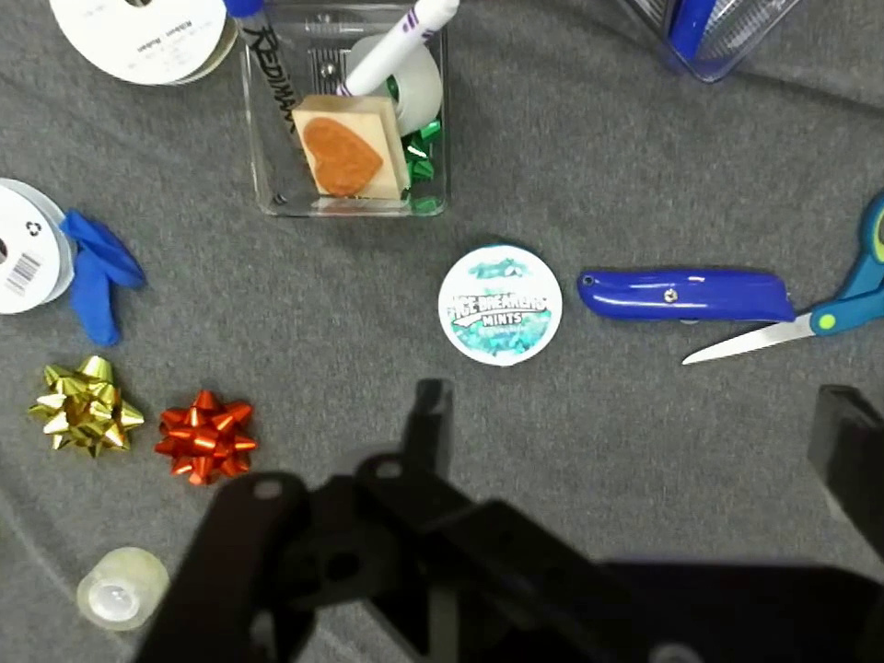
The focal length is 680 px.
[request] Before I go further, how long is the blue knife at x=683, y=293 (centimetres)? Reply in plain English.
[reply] It's about 13.2 centimetres long.
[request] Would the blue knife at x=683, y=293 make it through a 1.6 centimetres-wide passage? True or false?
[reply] false
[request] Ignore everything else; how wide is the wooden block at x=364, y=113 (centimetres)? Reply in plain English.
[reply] About 5.2 centimetres.
